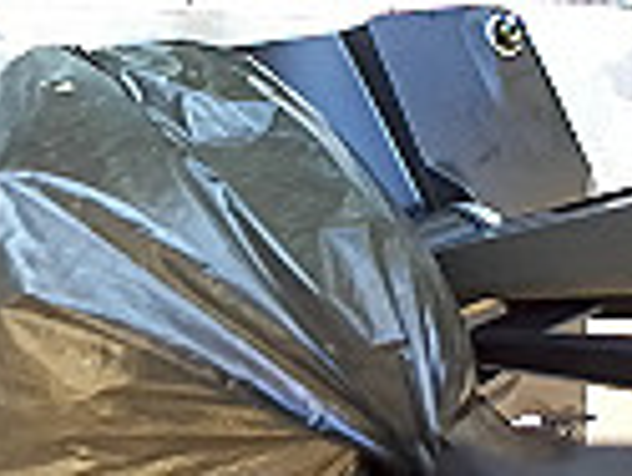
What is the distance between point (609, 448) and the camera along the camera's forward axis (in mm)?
67

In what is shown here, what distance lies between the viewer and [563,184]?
597 millimetres

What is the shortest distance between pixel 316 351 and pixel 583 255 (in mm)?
133

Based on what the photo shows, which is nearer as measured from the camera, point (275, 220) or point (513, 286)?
point (275, 220)

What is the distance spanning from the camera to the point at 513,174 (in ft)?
1.871

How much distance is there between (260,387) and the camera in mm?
125

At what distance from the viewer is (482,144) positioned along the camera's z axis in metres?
0.563

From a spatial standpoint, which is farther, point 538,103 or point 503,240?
point 538,103

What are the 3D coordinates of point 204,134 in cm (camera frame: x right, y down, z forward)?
(-4.4, -4.1, 18.1)

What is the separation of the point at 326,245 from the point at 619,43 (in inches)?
48.33

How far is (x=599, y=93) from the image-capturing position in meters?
1.022

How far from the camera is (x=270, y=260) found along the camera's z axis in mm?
138

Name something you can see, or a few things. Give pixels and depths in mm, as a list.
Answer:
- trash bag (194, 281): 134 mm

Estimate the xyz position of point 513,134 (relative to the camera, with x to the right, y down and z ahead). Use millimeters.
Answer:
(249, -131, 582)

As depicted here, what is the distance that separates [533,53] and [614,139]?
56.1 centimetres

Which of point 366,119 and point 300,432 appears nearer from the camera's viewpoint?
point 300,432

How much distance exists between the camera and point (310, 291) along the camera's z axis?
5.25 inches
